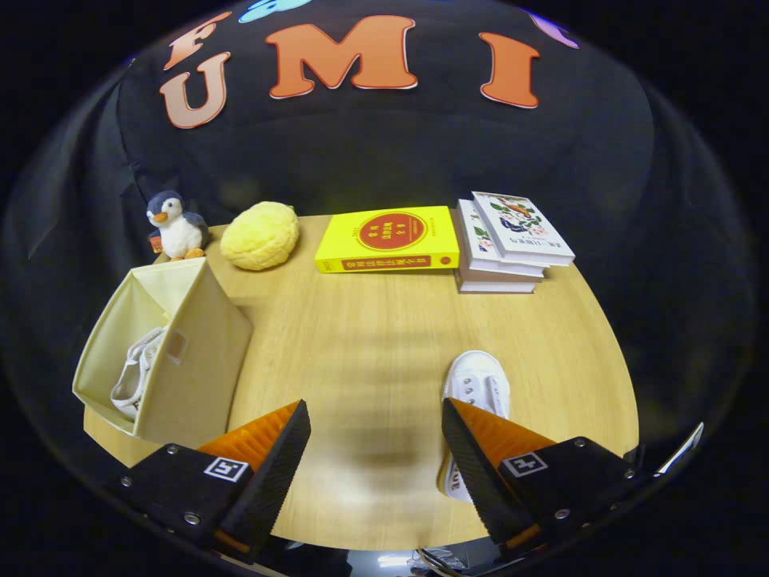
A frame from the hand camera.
To centre the cream fabric storage box at <170, 295> in a zoomed-in view, which direction should the image itself be dragged, left or right?
right
If you removed whichever of the yellow plush at <263, 233> or the white canvas shoe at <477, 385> is further left in the image, which would remain?
the white canvas shoe
Would a coin placed midway between the white canvas shoe and the penguin plush at <181, 225> be on the right of the penguin plush at <181, 225> in the photo?
yes
Splitting the image with a vertical line between the penguin plush at <181, 225> and the yellow book, is the penguin plush at <181, 225> in the right or left part?
left
If the photo were rotated 180 degrees, would the yellow plush at <263, 233> be to the right or left of the yellow book?
right
Which fits the blank to make this true, farther from or closer to: 'the penguin plush at <181, 225> is ___ the camera than the white canvas shoe'?
farther from
